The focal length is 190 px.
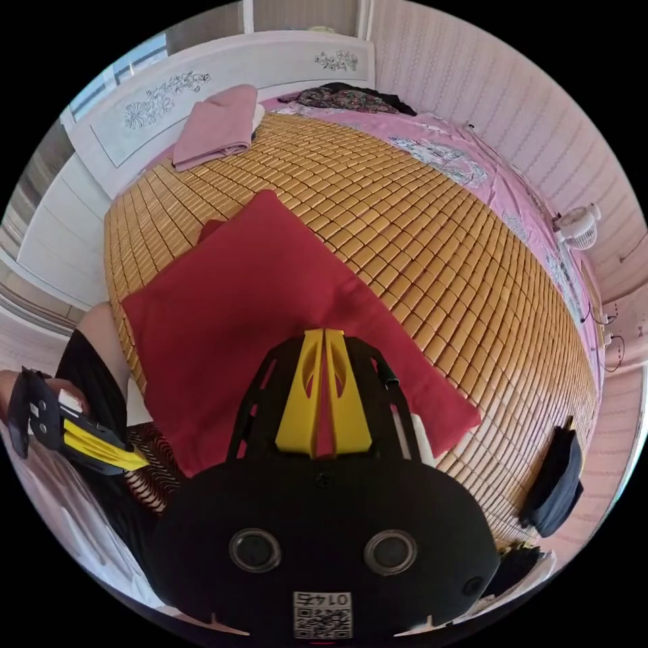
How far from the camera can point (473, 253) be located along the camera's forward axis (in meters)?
0.28

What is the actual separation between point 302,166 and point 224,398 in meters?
0.46

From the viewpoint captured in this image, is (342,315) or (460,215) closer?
(342,315)

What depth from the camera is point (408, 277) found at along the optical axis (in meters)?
0.26

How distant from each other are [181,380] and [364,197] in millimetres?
416

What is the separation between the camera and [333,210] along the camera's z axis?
0.941 ft

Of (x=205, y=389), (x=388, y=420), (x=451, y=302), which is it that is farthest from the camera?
(x=451, y=302)

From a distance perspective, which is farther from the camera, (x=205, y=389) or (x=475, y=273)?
(x=475, y=273)

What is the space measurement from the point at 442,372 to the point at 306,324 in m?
0.19

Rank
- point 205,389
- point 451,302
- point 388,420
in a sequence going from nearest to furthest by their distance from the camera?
point 388,420 < point 205,389 < point 451,302

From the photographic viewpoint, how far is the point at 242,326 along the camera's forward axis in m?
0.21

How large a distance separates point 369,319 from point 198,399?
0.756 feet

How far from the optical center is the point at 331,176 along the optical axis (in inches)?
12.26

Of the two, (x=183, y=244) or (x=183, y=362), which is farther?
(x=183, y=244)

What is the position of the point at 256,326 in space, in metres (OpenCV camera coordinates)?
(-0.081, -0.005, 0.214)

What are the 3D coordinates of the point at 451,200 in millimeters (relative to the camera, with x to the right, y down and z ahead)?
(288, -297, 313)

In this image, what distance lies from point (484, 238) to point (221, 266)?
0.50 metres

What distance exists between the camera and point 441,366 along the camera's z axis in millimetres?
226

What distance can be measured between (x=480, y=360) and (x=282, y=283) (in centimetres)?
30.5

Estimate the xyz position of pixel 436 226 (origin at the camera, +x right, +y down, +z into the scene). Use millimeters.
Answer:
(207, -195, 288)

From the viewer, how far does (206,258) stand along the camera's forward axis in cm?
23.6

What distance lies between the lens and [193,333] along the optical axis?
21.0 centimetres

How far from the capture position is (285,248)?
240mm
